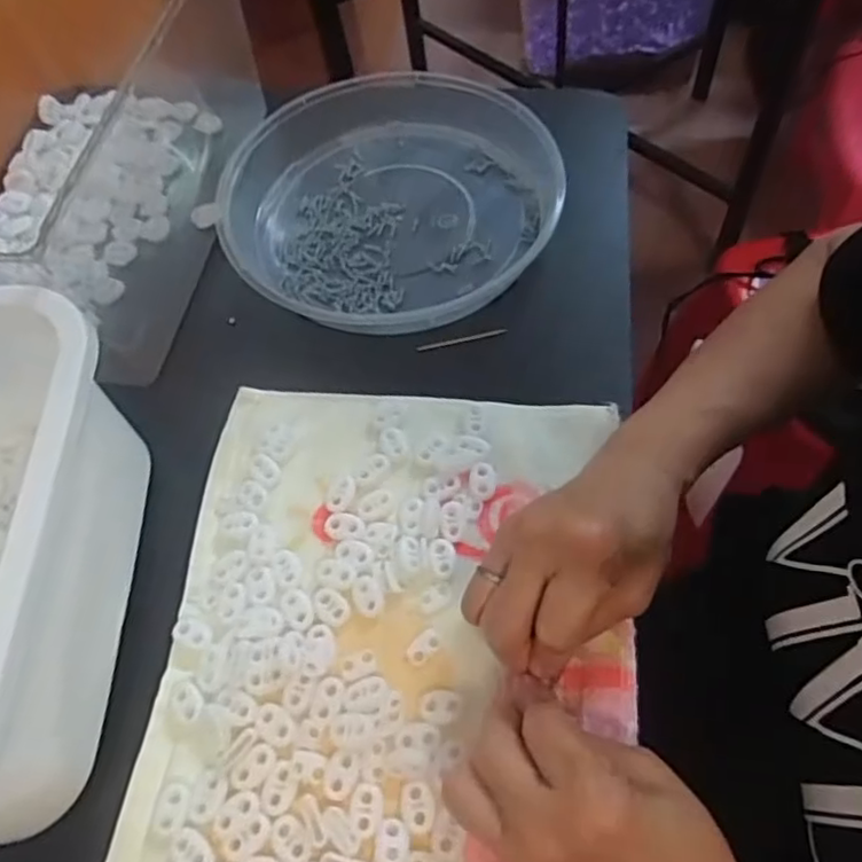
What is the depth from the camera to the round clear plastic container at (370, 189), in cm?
50.9
